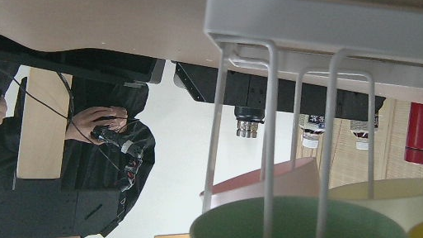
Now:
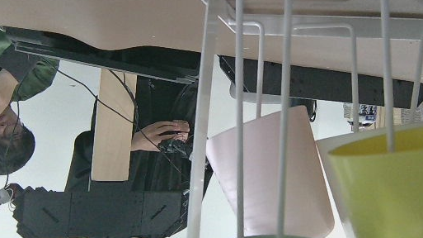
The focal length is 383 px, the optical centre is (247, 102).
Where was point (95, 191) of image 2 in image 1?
[21, 190]
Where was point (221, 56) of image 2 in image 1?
[177, 62]
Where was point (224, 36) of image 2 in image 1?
[189, 51]
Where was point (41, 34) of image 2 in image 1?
out of view
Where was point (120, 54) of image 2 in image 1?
[59, 55]
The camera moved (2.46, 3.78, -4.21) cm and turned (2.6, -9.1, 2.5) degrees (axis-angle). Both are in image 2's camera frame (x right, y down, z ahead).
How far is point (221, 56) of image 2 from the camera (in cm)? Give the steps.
Match in image 1: (177, 62)
Lens distortion: small
With the camera's turn undone = (177, 62) rotated by (-2.6, 9.1, -2.5) degrees = (237, 82)
Parallax in y = 82 − 56 = 26 px
Pixels from centre = 82 − 102 = -20 px
Depth = (focal length × move down − pixels from centre × move ahead) ÷ parallax = (383 × 3.78 − (-20) × (-4.21)) ÷ 26 = (1447.74 − 84.2) ÷ 26 = 1363.54 ÷ 26 = 52.4 cm
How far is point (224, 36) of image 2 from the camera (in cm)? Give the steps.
Match in image 1: (189, 51)
Lens distortion: small
With the camera's turn undone = (189, 51) rotated by (-2.6, 9.1, -2.5) degrees = (249, 70)
Parallax in y = 70 − 36 = 34 px
Pixels from centre = 70 − 102 = -32 px
Depth = (focal length × move down − pixels from centre × move ahead) ÷ parallax = (383 × 3.78 − (-32) × (-4.21)) ÷ 34 = (1447.74 − 134.72) ÷ 34 = 1313.02 ÷ 34 = 38.6 cm
